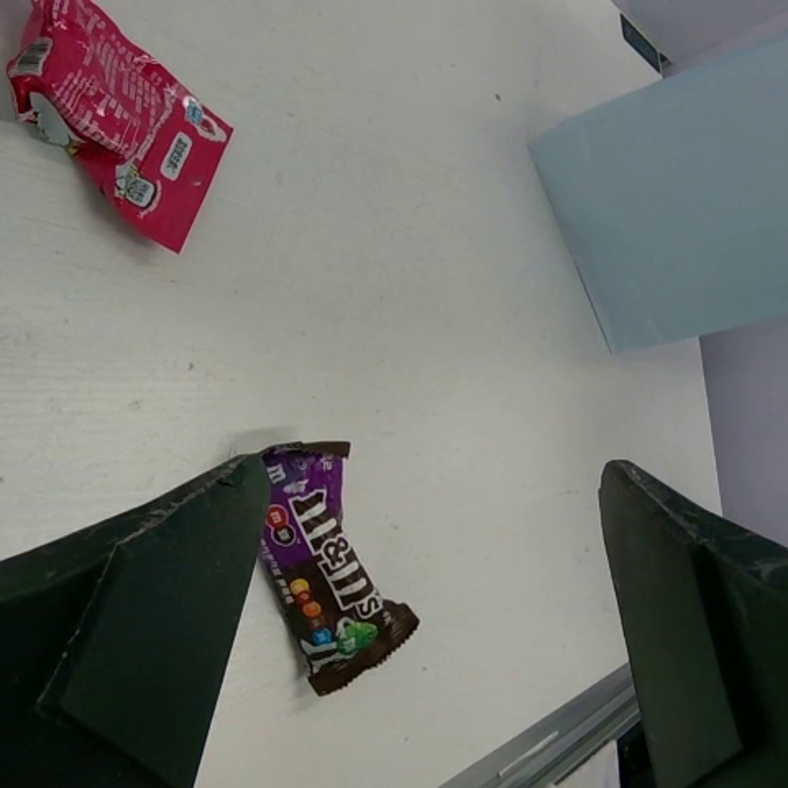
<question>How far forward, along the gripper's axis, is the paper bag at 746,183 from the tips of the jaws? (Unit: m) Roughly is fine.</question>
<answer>about 0.35 m</answer>
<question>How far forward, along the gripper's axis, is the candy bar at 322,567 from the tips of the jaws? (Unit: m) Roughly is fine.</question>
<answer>about 0.05 m</answer>
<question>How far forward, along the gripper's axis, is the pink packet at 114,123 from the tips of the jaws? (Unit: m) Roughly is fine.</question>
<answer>about 0.17 m</answer>
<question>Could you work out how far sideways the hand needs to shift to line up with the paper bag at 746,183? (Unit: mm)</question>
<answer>221 mm right</answer>
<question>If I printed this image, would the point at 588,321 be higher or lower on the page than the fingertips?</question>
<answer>higher</answer>
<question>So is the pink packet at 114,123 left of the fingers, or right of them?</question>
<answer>left</answer>
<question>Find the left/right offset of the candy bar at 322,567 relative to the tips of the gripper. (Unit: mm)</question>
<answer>57 mm left</answer>
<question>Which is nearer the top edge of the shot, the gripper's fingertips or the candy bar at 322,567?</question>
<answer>the gripper's fingertips</answer>
